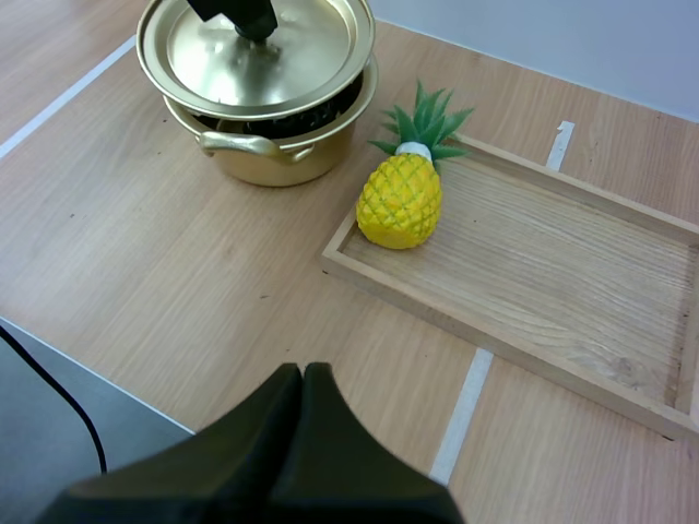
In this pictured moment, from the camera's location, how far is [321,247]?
0.334 meters

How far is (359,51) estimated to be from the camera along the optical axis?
11.81 inches

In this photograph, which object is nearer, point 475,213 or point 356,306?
point 356,306

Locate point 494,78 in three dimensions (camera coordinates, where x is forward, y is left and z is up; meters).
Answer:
(0.431, -0.146, 0.193)

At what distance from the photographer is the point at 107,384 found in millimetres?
282

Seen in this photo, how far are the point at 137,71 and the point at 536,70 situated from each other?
0.412 meters

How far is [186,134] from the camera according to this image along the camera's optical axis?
388 mm

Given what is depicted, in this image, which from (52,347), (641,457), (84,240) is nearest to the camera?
(641,457)

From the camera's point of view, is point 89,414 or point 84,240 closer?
point 89,414

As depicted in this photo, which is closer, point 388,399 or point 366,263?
point 388,399

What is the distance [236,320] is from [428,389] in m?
0.143

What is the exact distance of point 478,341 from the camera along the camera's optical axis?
0.291 m

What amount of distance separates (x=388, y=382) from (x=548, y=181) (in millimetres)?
211

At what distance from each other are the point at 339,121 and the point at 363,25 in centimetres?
7.6

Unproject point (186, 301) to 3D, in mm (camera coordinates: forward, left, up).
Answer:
(311, 122, -26)

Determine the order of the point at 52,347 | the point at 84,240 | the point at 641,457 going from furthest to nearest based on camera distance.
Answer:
the point at 84,240
the point at 52,347
the point at 641,457

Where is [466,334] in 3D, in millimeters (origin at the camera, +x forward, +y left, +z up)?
(293, -79, -47)

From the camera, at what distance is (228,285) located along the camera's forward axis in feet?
1.042

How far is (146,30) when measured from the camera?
0.973 ft

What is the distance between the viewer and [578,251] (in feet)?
1.070

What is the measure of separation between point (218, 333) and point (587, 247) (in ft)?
0.939

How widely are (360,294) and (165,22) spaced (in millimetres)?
241

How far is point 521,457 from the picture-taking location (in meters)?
0.265
